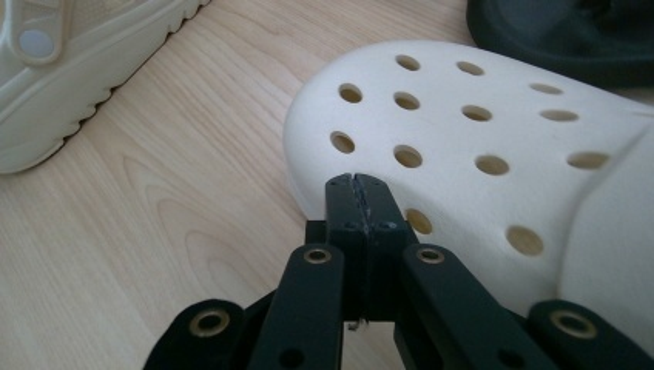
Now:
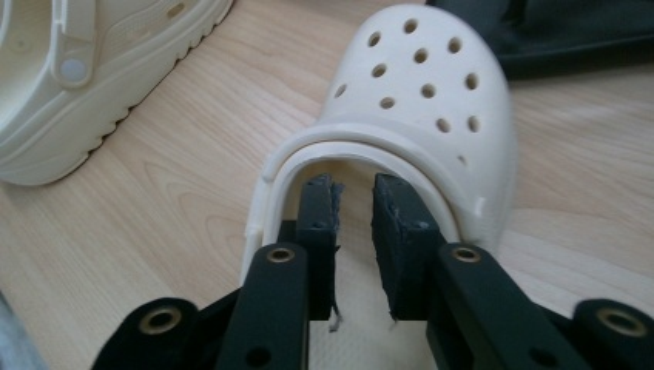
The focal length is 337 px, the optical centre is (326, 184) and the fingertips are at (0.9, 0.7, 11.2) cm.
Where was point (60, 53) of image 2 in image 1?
[18, 22]
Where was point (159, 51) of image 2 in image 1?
[146, 22]
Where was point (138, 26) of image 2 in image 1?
out of view
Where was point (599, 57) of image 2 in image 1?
out of view
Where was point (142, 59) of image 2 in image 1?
[125, 31]
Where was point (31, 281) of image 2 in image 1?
out of view
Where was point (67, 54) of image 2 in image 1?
[26, 24]
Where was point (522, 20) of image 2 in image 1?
[606, 9]
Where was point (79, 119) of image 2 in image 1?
[49, 101]
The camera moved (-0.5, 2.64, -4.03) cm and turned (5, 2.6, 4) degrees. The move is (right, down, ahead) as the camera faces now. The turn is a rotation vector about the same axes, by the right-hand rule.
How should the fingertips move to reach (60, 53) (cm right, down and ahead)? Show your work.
In image 1: (18, 22)
Lens distortion: small
With the camera's turn undone = (18, 22) rotated by (-5, -2.6, -4) degrees = (-9, 73)
Disparity in x = -9 − 60 = -69 px
Pixels from centre = -9 − 326 = -335 px
Depth = (focal length × move right − pixels from centre × move ahead) ÷ disparity = (337 × (-0.5) − (-335) × (-4.03)) ÷ (-69) = (-168.5 − 1350.05) ÷ (-69) = -1518.55 ÷ (-69) = 22.0 cm
Right of the camera ≈ -17.5 cm
Down from the camera ≈ -8.7 cm
From the fingertips = (right, down, depth) − fingertips = (-17.5, -8.7, 22.0) − (0.9, 0.7, 11.2) = (-18.4, -9.4, 10.8) cm
Between the fingers? no
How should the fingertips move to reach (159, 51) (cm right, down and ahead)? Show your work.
In image 1: (146, 22)
Lens distortion: small
With the camera's turn undone = (146, 22) rotated by (-5, -2.6, -4) degrees = (123, 66)
Disparity in x = 123 − 159 = -36 px
Pixels from centre = 123 − 326 = -203 px
Depth = (focal length × move right − pixels from centre × move ahead) ÷ disparity = (337 × (-0.5) − (-203) × (-4.03)) ÷ (-36) = (-168.5 − 818.09) ÷ (-36) = -986.59 ÷ (-36) = 27.4 cm
Right of the camera = (x − centre x) × depth ÷ focal length = (159 − 326) × 27.4 ÷ 337 = -13.6 cm
Down from the camera = (y − centre y) × depth ÷ focal length = (51 − 184) × 27.4 ÷ 337 = -10.8 cm
From the fingertips = (right, down, depth) − fingertips = (-13.6, -10.8, 27.4) − (0.9, 0.7, 11.2) = (-14.5, -11.5, 16.2) cm
Between the fingers? no
